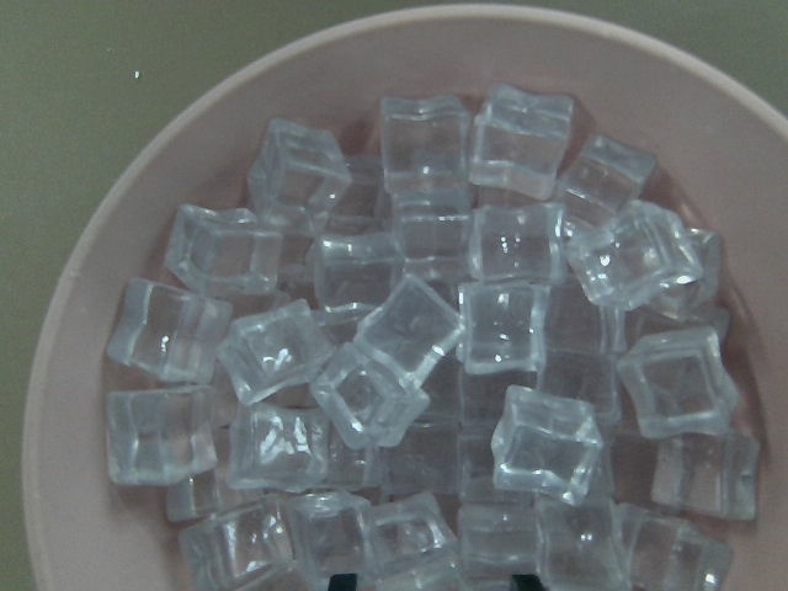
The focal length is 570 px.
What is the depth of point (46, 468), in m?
0.13
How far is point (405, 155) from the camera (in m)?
0.16
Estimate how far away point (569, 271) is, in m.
0.15
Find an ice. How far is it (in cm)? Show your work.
Position in the image: (170, 329)
Opposite edges: (121, 319), (216, 348)
Size in pixels = √((216 − 121)² + (348 − 319)²) = 99 px
Actual size ≈ 2.5 cm
Distance = focal length × actual size / size in pixels = 570 × 2.5 / 99 = 14.4 cm
